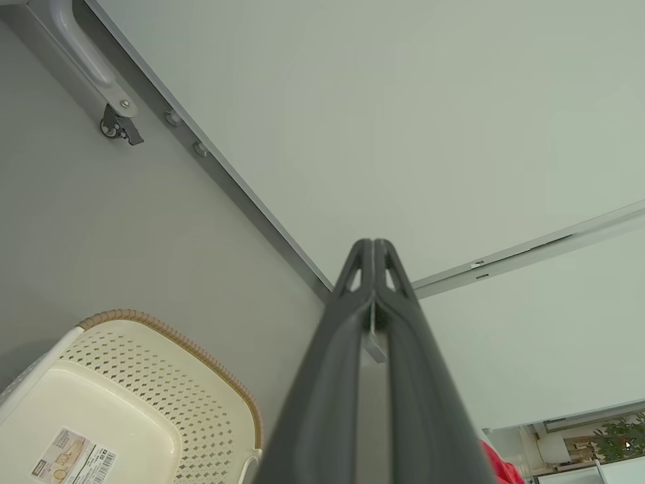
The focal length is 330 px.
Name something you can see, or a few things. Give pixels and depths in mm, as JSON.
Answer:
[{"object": "basket", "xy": [134, 376], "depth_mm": 486}]

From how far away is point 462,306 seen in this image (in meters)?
0.961

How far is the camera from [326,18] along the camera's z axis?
1.866 ft

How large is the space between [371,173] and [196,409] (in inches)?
21.68

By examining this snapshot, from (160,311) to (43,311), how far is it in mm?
166

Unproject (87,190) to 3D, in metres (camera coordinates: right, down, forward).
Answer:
(-0.382, -0.085, 0.573)

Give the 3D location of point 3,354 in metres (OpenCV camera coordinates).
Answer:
(-0.377, 0.133, 0.417)

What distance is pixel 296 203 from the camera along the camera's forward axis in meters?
0.821

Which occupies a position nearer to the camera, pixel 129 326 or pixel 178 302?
pixel 129 326

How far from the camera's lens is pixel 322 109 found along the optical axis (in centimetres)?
67.0

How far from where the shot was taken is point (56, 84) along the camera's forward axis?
58.9 centimetres

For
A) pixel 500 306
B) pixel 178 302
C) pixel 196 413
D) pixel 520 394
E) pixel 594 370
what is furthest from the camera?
pixel 520 394

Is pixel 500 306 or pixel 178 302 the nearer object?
pixel 178 302

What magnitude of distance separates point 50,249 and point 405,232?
682 mm

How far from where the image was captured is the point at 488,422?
1348mm

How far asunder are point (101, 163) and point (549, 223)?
959mm

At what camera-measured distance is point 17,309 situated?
443 millimetres

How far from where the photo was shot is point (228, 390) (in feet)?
1.615
